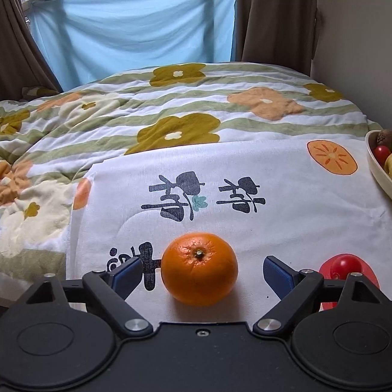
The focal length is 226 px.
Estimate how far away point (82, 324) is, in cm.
5.6
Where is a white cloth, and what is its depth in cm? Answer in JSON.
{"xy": [297, 211], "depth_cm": 22.9}
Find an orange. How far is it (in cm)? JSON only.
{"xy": [199, 269], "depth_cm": 14.8}
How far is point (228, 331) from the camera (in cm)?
6.1
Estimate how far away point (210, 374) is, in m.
0.04
